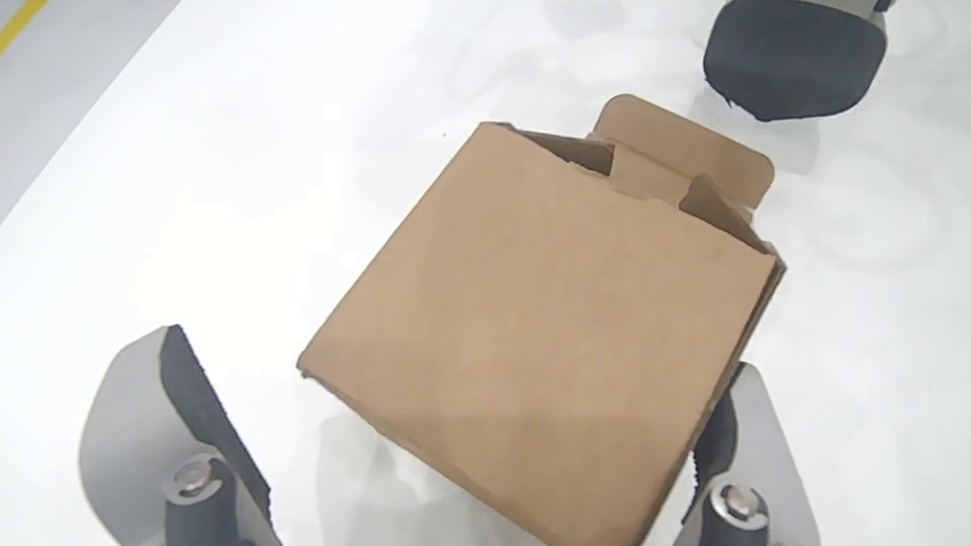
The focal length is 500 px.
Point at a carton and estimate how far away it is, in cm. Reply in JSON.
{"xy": [547, 348], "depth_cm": 10.1}
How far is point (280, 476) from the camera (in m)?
0.179
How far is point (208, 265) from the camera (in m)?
0.215
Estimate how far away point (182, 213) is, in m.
0.226
